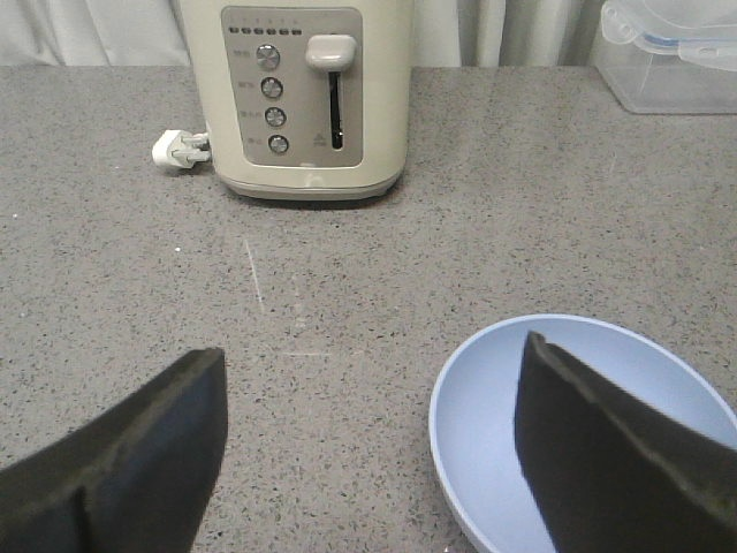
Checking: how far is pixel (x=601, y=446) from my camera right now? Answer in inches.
approximately 3.3 in
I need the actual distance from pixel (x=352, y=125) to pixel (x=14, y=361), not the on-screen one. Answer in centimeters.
approximately 25.1 cm
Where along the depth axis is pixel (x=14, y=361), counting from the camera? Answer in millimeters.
approximately 333 mm
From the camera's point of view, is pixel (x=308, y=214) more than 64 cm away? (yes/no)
no
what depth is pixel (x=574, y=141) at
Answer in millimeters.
approximately 509 mm
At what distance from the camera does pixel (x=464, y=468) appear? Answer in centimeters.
approximately 26.4 cm
